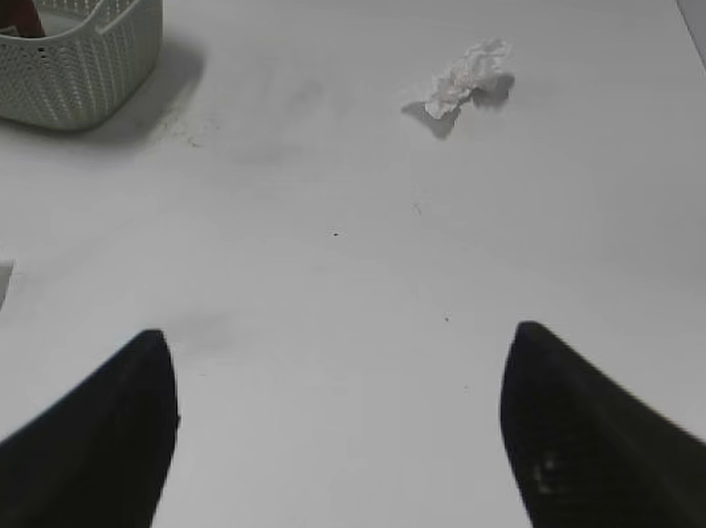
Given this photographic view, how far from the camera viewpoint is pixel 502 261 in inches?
17.00

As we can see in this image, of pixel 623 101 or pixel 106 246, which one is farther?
pixel 623 101

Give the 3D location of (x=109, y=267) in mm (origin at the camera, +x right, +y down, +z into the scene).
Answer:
(-156, 2, 418)

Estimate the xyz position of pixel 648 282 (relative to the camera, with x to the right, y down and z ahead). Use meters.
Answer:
(0.192, 0.012, 0.426)

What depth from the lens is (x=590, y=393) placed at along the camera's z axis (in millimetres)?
93

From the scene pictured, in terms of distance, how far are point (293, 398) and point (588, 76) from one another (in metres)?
0.38

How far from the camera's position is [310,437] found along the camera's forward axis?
0.36 m

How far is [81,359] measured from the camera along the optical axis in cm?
38.0

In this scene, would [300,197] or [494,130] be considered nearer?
[300,197]

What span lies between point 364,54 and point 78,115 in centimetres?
23.8

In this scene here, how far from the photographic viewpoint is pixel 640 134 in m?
0.51

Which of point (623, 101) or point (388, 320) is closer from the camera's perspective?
point (388, 320)

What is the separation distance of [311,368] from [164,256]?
0.416 ft

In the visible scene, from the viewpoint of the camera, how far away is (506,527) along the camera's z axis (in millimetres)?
334

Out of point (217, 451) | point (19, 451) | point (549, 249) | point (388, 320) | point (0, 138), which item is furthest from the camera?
point (0, 138)

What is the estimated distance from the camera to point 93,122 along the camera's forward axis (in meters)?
0.48

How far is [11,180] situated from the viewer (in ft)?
1.50

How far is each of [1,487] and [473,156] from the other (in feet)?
1.47

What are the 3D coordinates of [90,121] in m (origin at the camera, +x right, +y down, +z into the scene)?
(-0.193, -0.105, 0.476)

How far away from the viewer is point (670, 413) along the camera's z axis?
37.4cm

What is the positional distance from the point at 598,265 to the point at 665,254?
49mm

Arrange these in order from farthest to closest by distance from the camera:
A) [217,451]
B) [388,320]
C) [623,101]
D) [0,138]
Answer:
[623,101]
[0,138]
[388,320]
[217,451]

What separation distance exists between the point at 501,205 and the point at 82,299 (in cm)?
28.5
